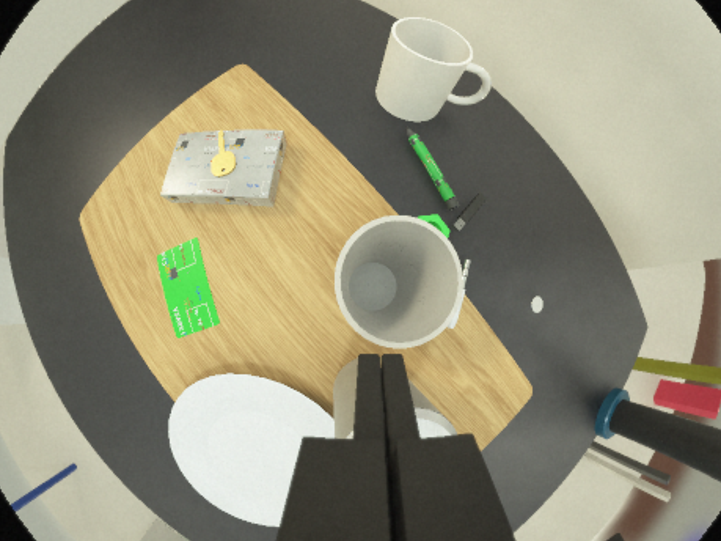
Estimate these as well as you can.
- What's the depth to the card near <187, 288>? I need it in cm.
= 21.6
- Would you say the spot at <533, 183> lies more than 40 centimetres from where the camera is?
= Nope.
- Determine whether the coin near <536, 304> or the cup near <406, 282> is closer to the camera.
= cup
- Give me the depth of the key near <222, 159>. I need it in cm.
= 20.3
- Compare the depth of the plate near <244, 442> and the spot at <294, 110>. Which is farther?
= spot at <294, 110>
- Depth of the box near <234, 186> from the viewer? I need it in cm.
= 20.5
